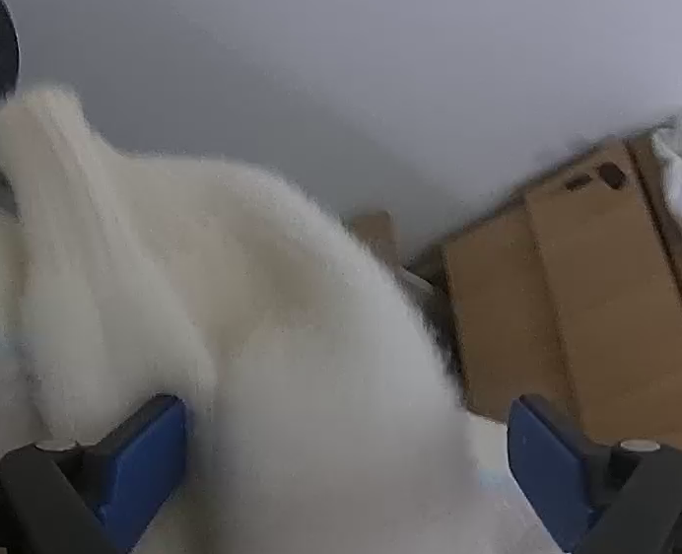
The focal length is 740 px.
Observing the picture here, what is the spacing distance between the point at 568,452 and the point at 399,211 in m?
0.887

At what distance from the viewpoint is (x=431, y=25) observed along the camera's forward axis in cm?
71.7

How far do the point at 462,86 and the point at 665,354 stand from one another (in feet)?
1.215

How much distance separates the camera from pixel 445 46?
747mm

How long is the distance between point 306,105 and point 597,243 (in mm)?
371

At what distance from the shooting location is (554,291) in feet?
2.818

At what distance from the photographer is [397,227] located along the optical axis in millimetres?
1023

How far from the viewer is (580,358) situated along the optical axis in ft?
2.664

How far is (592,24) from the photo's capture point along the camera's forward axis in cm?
72.7

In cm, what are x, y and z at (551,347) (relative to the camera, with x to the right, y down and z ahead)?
(25.7, 8.7, 88.1)

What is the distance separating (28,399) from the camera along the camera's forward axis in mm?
149

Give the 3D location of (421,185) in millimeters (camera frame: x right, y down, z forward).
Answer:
(103, -117, 947)

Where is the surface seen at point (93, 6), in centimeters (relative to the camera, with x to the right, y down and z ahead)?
(-24.2, -26.1, 65.8)

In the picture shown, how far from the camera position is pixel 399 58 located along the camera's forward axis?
2.470ft

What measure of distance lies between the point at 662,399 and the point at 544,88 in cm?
37.4

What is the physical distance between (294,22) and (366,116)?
0.165 meters

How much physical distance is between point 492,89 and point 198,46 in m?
0.328

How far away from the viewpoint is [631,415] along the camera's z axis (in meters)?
0.750
